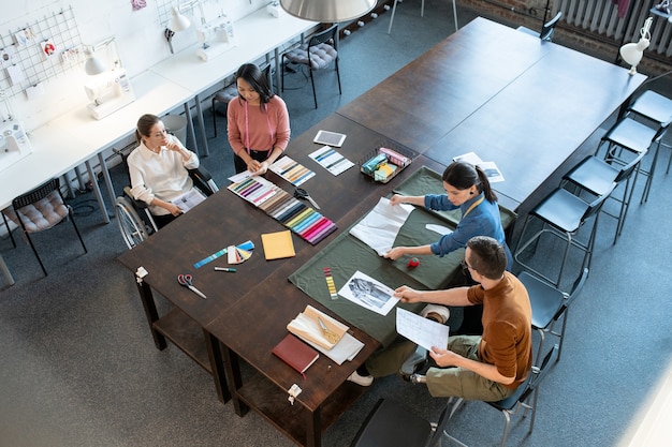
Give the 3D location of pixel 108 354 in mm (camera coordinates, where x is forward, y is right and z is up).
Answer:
(4508, -1569, -905)

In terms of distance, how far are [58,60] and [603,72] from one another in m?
4.50

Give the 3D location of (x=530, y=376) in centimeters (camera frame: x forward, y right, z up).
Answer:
(370, 110, -87)

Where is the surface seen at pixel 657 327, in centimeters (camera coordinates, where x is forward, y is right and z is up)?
(465, 229, -74)

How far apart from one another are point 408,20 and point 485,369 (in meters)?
5.64

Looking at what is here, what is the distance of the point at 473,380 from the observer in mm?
3439

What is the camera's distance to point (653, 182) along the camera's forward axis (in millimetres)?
5797

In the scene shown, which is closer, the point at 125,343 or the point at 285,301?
the point at 285,301

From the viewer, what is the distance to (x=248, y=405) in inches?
156

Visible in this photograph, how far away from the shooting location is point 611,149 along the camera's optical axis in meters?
5.72

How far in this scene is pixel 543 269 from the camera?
16.7ft

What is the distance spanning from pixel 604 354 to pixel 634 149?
1.70 m

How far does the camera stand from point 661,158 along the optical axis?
603cm

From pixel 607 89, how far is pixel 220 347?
149 inches

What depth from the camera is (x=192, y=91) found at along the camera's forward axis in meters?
5.57

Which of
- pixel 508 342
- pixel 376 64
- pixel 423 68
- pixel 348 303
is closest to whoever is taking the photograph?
pixel 508 342

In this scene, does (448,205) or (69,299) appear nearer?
(448,205)

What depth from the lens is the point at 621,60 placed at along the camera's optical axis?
273 inches

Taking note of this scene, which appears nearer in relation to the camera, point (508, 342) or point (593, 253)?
point (508, 342)

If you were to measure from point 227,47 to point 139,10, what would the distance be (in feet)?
2.82

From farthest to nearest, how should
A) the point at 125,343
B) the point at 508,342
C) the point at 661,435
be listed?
the point at 125,343 → the point at 508,342 → the point at 661,435

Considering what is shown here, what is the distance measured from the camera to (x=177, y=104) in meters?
5.47

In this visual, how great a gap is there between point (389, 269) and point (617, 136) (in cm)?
261
